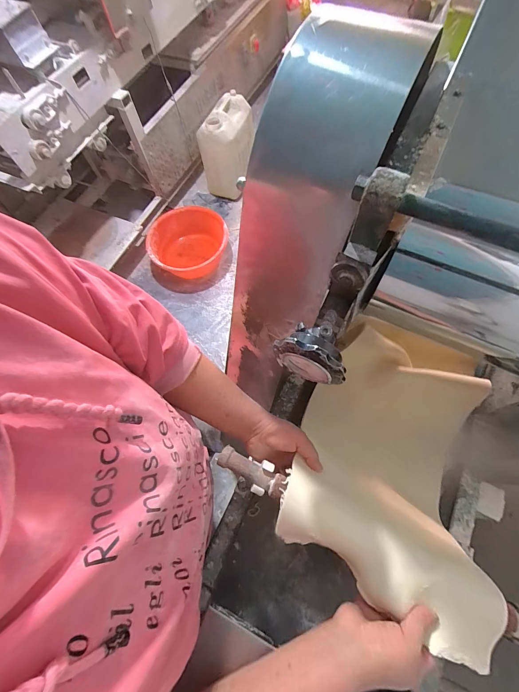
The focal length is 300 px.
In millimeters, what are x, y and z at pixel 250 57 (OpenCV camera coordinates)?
(-54, -1789, 1872)

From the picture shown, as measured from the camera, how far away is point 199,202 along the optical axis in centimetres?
200.3

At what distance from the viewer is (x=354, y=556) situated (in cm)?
36.2

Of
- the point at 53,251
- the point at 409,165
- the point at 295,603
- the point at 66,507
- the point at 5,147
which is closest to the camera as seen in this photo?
the point at 66,507

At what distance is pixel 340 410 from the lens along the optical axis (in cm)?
57.2

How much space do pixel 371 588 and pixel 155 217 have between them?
6.154ft

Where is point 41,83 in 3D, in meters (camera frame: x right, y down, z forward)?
(-0.724, -0.875, 1.006)

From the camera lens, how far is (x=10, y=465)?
6.27 inches

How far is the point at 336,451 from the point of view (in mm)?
572

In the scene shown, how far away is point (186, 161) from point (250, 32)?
865 mm

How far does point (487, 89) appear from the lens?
1.069ft

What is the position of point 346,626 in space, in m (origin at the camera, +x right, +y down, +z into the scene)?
(0.092, 0.297, 0.320)

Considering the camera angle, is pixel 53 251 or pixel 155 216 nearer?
pixel 53 251

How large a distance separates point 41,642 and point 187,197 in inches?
85.83

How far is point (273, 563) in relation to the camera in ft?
1.78

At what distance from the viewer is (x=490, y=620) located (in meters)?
0.34

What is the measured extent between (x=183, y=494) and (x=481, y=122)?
51.8 centimetres

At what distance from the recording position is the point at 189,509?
0.33 meters

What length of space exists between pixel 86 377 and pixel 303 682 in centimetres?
34.6

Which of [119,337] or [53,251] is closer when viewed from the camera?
[53,251]

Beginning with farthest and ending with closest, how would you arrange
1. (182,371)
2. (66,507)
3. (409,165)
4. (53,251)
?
(182,371) → (409,165) → (53,251) → (66,507)

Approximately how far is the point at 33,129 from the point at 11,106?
0.10 metres

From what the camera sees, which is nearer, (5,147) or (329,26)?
(329,26)
